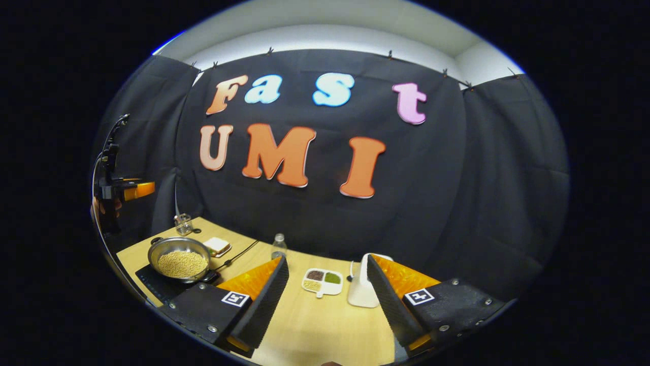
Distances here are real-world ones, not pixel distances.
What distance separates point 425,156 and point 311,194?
583 millimetres

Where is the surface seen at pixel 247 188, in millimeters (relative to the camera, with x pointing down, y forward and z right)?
(-67, 901, -427)

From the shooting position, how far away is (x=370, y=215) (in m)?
0.798

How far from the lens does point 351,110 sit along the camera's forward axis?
2.223ft

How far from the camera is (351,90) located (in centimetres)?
63.9

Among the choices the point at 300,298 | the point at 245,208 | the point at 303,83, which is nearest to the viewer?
the point at 300,298

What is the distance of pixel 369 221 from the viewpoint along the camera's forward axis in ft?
2.652

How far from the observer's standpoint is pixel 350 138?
0.715m

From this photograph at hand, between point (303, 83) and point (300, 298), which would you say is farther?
point (303, 83)

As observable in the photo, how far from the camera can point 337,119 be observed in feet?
2.314

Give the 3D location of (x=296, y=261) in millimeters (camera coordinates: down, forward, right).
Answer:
(334, 741, -115)

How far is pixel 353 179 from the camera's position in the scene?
2.495 feet

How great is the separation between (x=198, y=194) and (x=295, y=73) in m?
1.135

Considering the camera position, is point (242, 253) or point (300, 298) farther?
point (242, 253)

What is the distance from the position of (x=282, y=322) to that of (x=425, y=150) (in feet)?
2.962

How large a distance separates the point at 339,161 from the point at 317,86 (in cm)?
45.1

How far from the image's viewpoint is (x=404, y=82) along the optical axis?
56.4cm
